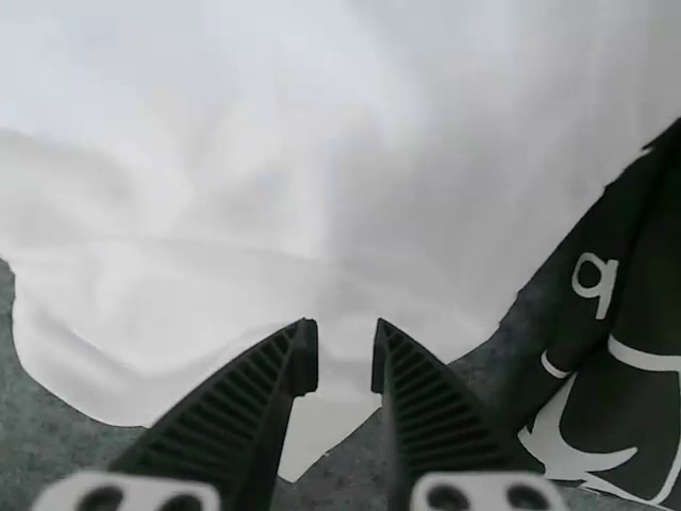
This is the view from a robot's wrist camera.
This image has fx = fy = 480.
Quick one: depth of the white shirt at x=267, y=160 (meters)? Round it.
0.13m

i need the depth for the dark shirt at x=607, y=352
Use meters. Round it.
0.13m

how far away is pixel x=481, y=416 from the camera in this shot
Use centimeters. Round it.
9cm

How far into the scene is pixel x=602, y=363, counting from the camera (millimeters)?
134mm

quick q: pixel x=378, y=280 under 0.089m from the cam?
no

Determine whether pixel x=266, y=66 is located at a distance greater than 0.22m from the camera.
no

